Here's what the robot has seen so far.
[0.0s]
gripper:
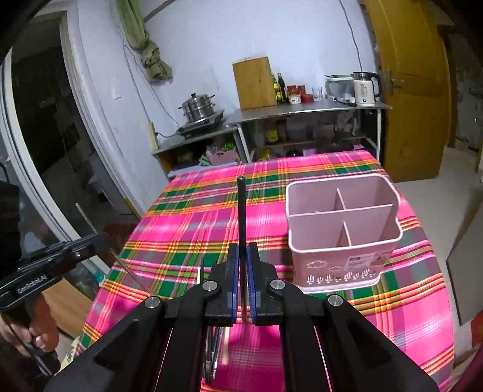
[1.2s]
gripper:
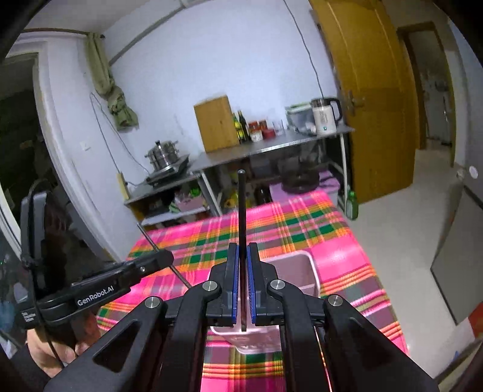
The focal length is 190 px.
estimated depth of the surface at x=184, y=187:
1368 millimetres.
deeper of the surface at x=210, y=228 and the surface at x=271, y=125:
The surface at x=271, y=125.
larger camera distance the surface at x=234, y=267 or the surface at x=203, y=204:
The surface at x=203, y=204.
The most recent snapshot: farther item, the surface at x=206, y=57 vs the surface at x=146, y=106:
The surface at x=146, y=106.
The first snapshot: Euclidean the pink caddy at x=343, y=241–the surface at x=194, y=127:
1291 millimetres.
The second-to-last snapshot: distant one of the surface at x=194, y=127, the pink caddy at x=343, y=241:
The surface at x=194, y=127.
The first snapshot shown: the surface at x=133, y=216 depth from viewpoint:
1960 millimetres.
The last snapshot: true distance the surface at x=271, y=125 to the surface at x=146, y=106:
1171 millimetres.
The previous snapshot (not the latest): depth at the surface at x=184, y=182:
683 millimetres.
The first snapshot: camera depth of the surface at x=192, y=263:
367 millimetres.
